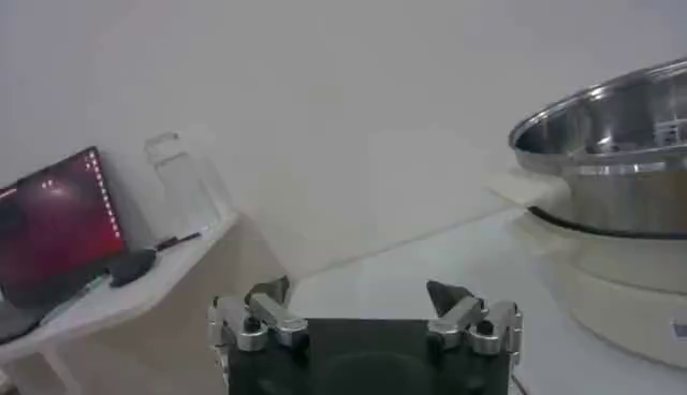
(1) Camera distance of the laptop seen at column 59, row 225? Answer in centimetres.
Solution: Roughly 81.2 centimetres
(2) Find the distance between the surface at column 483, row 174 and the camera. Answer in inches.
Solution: Roughly 28.5 inches
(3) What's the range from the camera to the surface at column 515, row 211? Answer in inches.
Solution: Roughly 27.7 inches
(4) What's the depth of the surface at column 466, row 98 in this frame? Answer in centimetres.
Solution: Roughly 68.1 centimetres
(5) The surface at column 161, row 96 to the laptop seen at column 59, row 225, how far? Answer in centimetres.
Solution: Roughly 39.8 centimetres
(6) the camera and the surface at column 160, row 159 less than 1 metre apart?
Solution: Yes
